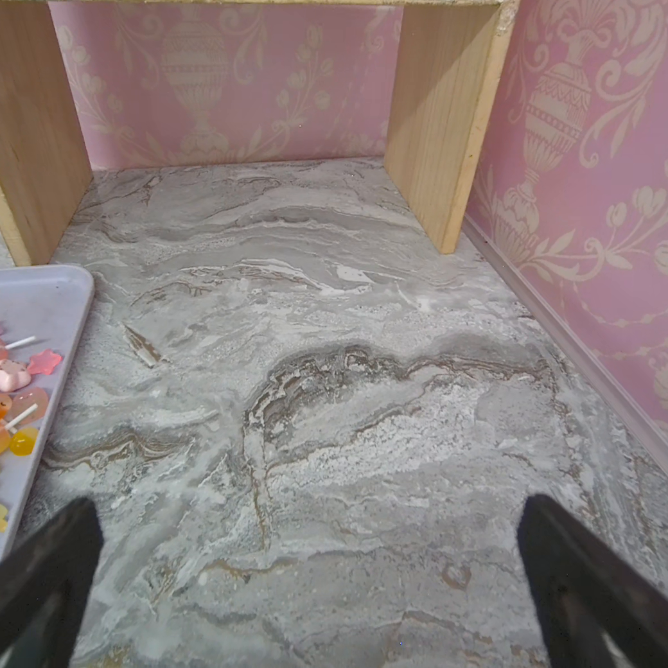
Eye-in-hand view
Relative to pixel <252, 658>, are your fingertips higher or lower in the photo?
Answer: higher
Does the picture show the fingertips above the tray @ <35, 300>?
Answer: no
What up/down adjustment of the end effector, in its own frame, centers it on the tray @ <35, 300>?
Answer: 3.5 inches down
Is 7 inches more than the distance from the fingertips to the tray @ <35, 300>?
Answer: no
